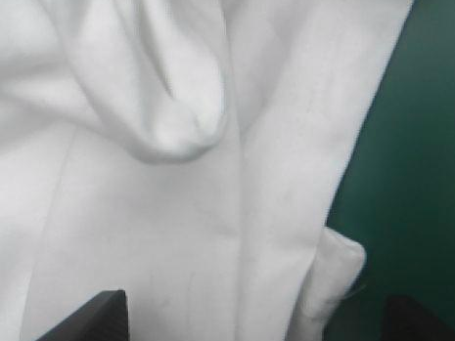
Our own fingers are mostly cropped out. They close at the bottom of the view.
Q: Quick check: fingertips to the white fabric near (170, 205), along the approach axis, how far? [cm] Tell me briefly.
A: Still 3.5 cm.
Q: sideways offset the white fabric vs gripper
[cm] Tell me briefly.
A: Close to 2.6 cm to the left.
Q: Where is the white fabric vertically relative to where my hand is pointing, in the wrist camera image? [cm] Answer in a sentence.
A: You need 1.9 cm up.
